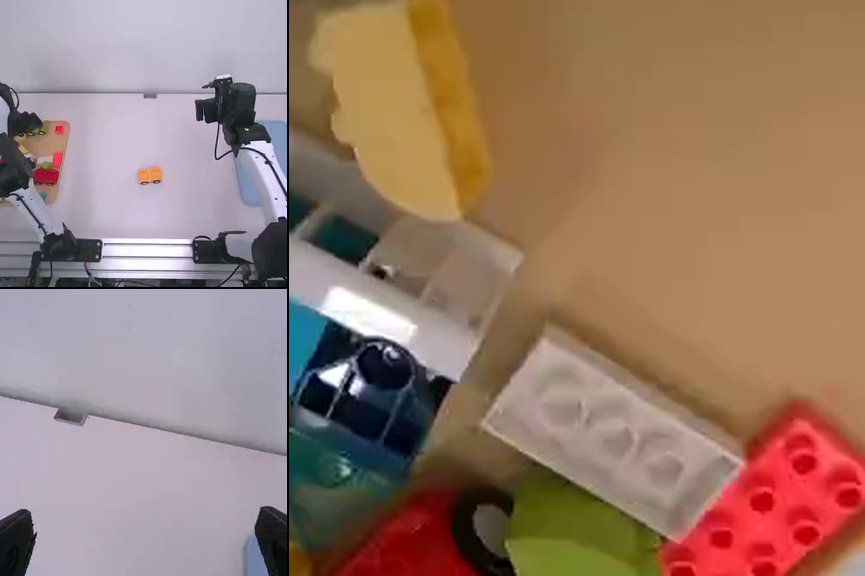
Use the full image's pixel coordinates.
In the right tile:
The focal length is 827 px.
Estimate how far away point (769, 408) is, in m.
0.224
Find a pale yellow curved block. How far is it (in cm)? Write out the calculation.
Location: (408, 101)
Endpoints: (370, 2), (435, 219)
Apparent span = sqrt((435 - 370)**2 + (219 - 2)**2) = 227 px
True span ~ 4.7 cm
Distance = focal length * true span / apparent span = 827 * 4.7 / 227 = 17.1 cm
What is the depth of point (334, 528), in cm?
22.2
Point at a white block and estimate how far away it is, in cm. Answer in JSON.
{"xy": [614, 429], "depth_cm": 21.0}
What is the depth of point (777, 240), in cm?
20.9
